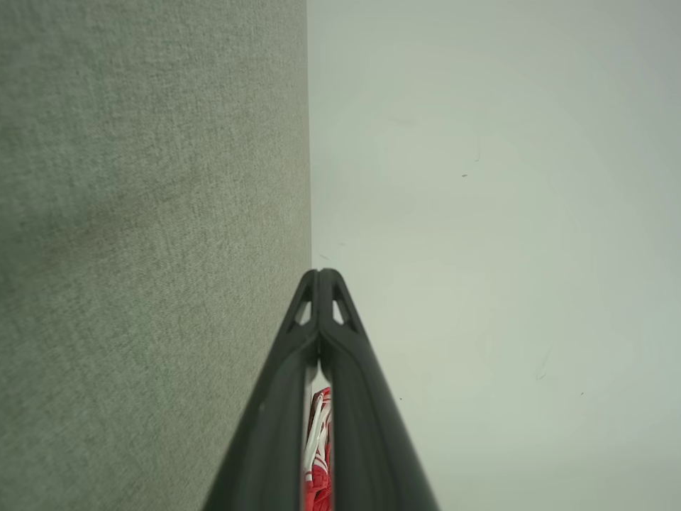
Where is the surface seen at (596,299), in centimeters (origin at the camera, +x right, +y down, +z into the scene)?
(29.6, 5.1, 41.8)

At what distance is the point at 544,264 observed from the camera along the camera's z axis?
0.41m

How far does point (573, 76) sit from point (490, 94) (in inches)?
3.19

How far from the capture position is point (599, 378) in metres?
0.46

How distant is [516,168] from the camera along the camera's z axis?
1.280 ft

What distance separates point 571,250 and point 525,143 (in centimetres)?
13.2

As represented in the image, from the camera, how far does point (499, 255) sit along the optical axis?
421 millimetres

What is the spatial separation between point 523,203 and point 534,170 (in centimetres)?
3.7

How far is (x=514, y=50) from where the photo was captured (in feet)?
1.18

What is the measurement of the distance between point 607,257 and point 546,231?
0.07m

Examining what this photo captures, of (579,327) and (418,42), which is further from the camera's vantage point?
(579,327)

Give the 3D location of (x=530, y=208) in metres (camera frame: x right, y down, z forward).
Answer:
(0.211, -0.053, 0.399)

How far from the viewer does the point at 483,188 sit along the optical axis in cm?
40.3

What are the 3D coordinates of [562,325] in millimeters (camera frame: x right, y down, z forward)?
(267, 85, 436)

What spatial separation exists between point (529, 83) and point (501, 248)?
0.587ft

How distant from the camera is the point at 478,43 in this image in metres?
0.36

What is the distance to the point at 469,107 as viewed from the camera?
0.38 meters

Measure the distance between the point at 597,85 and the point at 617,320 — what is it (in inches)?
10.55

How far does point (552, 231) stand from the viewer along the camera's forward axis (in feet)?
1.32
